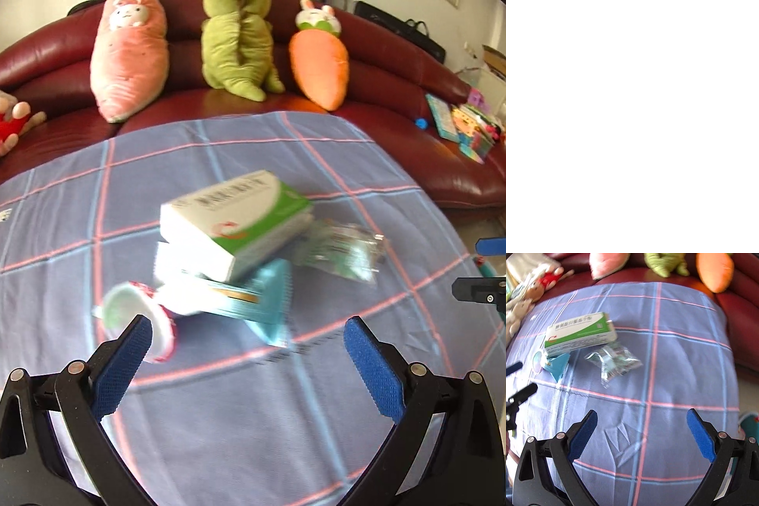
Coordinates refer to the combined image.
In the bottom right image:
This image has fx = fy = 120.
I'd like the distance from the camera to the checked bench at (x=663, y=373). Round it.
Approximately 0.22 metres.
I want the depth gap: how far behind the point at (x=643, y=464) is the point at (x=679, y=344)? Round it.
Approximately 0.07 metres.
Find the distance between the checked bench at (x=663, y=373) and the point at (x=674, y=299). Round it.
Approximately 0.26 metres.
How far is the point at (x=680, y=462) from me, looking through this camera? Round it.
Approximately 0.17 metres.
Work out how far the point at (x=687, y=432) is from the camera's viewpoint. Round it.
Approximately 0.19 metres.
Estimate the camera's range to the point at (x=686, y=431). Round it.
Approximately 0.19 metres.
